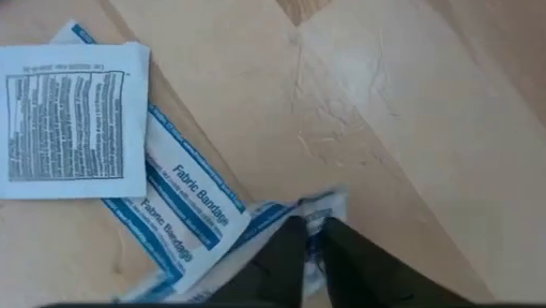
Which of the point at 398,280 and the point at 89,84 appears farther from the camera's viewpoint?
the point at 89,84

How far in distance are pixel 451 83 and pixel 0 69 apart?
122 millimetres

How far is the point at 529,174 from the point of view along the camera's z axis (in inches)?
3.58

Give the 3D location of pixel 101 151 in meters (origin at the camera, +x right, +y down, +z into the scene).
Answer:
(-0.044, 0.000, 0.091)

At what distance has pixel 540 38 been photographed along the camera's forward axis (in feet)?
0.299

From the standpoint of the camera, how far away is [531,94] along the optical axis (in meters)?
0.091

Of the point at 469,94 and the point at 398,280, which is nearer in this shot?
the point at 398,280

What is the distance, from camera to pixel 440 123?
9.2 centimetres

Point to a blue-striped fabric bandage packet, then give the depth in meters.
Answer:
(263, 229), 0.090 meters

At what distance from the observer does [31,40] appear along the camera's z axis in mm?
97

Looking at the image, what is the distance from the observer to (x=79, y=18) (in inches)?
3.82

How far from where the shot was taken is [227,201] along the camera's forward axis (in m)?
0.089

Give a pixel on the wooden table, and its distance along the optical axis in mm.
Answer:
[452, 137], 91 mm

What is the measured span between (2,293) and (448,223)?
0.123m

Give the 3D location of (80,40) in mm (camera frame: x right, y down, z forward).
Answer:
(-53, -31, 97)

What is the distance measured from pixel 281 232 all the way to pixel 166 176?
0.033 m

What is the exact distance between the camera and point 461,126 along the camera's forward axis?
9.1 centimetres

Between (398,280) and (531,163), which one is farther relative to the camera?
(531,163)

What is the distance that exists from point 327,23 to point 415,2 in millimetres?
24
